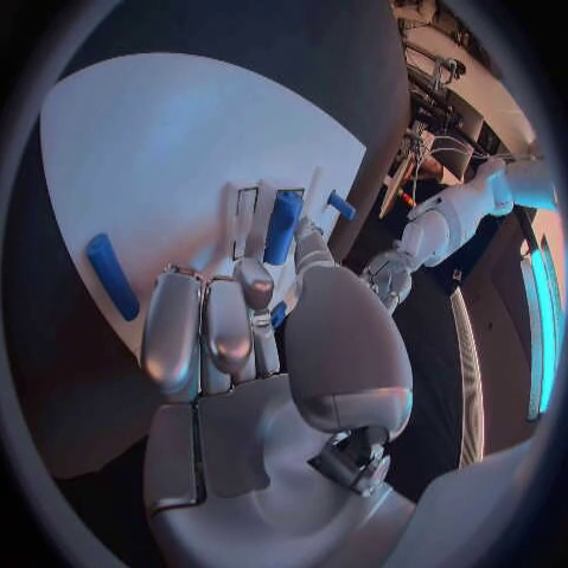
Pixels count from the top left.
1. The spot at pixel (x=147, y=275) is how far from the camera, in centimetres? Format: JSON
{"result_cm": 8.9}
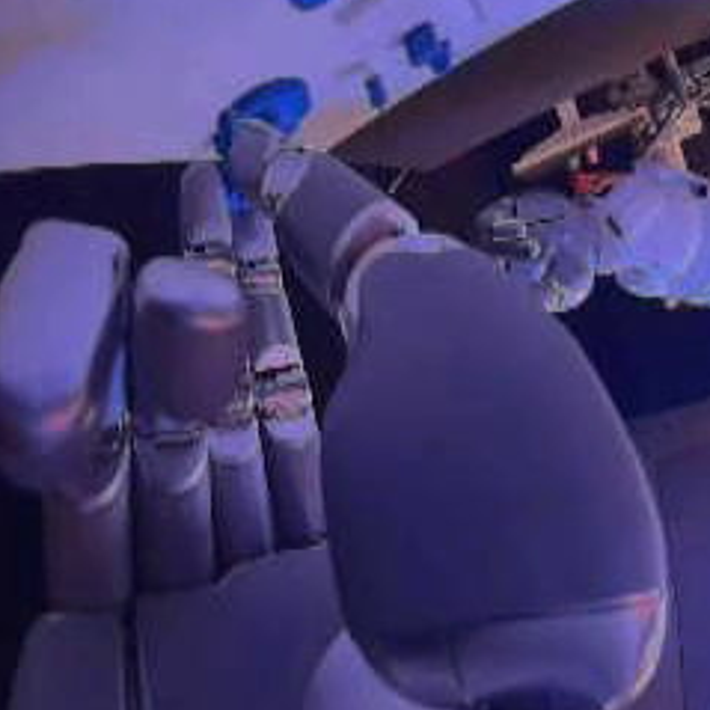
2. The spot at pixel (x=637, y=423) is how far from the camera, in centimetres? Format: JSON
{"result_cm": 228.6}
